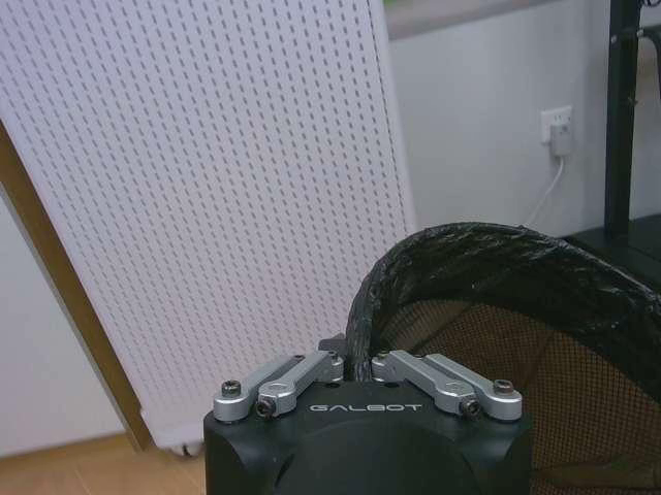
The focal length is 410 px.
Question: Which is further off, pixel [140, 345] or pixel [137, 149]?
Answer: Pixel [140, 345]

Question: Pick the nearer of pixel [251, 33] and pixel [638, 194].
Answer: Pixel [251, 33]

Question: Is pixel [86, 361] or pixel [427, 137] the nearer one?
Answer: Pixel [86, 361]

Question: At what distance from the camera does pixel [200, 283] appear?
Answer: 654 mm

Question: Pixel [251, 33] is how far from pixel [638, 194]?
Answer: 1207 mm

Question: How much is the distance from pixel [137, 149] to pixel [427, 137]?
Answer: 778 mm

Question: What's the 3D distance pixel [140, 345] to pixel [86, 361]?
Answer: 149 mm

